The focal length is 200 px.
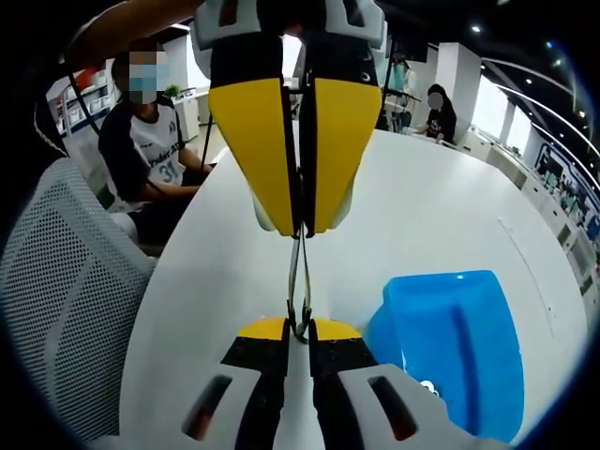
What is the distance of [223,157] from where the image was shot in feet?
1.135

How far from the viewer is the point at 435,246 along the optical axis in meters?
0.205

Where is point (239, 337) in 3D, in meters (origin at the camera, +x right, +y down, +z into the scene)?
(-0.029, 0.050, 0.078)

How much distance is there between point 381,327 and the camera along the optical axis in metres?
0.112

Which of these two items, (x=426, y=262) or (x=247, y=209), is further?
(x=247, y=209)

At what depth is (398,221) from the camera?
23.4 cm

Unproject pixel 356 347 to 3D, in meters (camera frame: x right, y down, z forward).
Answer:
(0.023, 0.051, 0.073)

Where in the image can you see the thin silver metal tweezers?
(297, 277)

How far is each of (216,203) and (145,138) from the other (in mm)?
529

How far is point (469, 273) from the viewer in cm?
11.4

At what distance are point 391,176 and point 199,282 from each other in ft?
1.099

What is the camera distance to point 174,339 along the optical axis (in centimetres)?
11.5

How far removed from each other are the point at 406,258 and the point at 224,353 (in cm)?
19.3

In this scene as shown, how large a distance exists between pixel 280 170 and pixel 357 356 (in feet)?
0.244

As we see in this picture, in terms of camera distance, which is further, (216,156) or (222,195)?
(216,156)

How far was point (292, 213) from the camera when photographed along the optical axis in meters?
0.059

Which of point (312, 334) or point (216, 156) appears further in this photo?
point (216, 156)

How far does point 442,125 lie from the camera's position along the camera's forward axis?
151.4 centimetres
